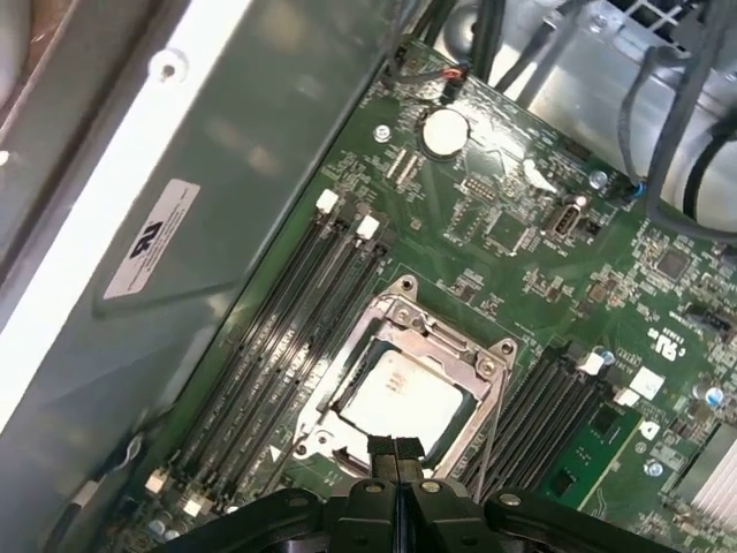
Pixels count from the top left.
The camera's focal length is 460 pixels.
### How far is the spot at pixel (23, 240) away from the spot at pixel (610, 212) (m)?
roughly 0.222 m

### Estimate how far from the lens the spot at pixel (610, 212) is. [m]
Estimated at 0.212 m.

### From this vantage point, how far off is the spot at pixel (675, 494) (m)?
0.221 m or so.

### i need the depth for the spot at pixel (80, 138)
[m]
The depth is 0.062 m.

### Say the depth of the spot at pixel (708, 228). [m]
The camera is 0.205 m from the spot at pixel (708, 228).

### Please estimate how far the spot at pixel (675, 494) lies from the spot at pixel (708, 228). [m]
Straight line: 0.130 m.

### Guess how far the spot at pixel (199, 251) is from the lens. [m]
Somewhere near 0.137 m.

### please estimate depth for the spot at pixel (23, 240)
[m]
0.063 m.

